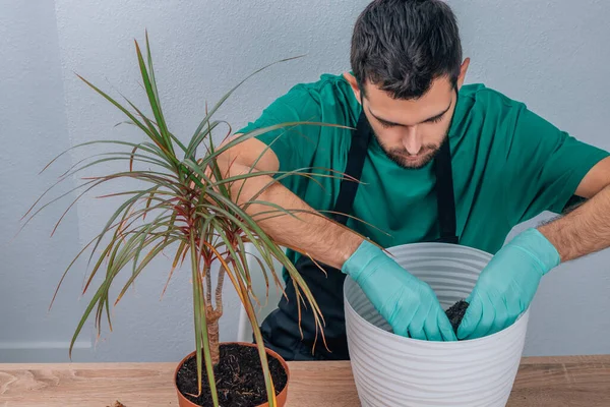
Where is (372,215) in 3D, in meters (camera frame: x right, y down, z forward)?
(0.15, 0.03, 1.43)

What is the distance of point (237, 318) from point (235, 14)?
37.9 inches

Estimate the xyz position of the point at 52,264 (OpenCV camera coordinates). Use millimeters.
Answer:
(-804, 193, 2033)

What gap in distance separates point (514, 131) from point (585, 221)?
0.90ft

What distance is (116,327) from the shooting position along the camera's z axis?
206 cm

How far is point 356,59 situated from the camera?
1149 millimetres

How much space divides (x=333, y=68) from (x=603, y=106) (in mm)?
761

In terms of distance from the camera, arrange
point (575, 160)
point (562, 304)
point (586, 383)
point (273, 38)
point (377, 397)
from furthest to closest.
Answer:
point (562, 304), point (273, 38), point (575, 160), point (586, 383), point (377, 397)

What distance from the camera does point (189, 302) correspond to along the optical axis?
6.64ft

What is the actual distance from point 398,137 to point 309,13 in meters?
0.62

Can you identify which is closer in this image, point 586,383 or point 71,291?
point 586,383

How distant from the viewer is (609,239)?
1.26 meters

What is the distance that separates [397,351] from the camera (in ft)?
2.78

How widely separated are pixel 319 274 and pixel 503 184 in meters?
0.46

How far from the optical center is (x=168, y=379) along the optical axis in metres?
1.09

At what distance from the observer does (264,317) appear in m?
1.54

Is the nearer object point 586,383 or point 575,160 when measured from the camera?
point 586,383

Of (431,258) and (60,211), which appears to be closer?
(431,258)

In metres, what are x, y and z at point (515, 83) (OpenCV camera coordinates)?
(0.58, -0.33, 1.75)

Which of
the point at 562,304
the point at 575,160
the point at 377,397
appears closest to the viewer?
the point at 377,397

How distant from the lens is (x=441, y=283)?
1.15 m

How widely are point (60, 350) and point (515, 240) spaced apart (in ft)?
5.36

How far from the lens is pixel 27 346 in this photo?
214 centimetres
